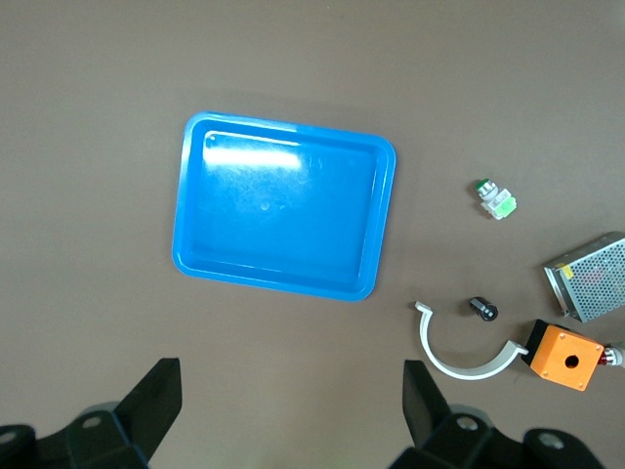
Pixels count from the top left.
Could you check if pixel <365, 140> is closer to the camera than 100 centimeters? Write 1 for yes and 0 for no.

1

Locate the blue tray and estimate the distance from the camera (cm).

<283, 220>, 63 centimeters

